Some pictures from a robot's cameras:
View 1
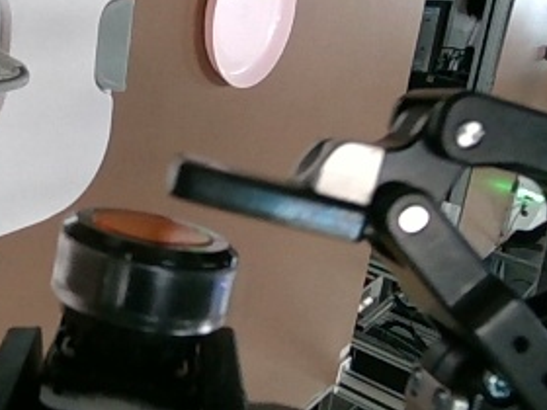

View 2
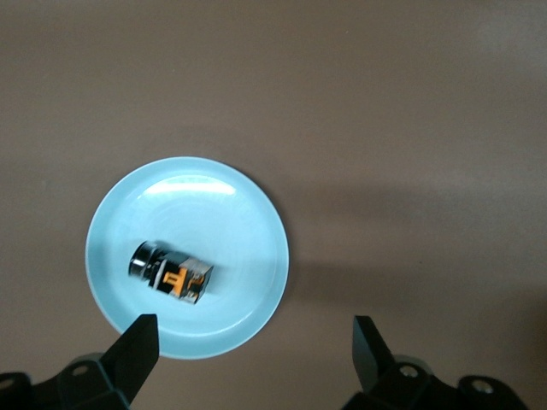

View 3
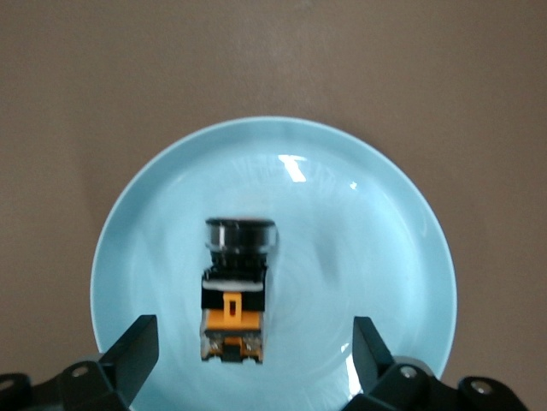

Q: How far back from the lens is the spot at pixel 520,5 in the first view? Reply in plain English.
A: It's roughly 207.5 centimeters from the lens.
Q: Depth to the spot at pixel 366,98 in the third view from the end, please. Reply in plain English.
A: I'd say 131.9 centimeters.
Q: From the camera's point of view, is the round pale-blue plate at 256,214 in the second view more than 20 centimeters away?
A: Yes
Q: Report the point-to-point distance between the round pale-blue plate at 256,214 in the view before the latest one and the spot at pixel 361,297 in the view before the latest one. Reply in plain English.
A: approx 12.9 centimeters
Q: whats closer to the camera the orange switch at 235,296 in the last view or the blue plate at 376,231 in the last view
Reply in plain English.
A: The orange switch is closer to the camera.
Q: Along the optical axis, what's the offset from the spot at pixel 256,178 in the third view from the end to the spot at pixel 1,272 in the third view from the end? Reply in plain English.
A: Roughly 50.5 centimeters farther from the camera.
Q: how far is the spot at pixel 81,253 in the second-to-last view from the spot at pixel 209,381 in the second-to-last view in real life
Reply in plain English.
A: 17.7 centimeters or so.
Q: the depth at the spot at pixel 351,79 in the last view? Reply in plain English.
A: 18.0 centimeters.
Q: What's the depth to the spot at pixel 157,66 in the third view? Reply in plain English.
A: Looks like 18.5 centimeters.
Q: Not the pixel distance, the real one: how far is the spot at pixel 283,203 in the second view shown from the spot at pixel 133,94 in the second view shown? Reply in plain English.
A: Straight line: 17.4 centimeters.
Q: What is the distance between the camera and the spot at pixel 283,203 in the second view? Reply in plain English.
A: 31.4 centimeters from the camera.
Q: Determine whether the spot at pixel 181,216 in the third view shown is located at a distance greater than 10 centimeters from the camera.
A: Yes
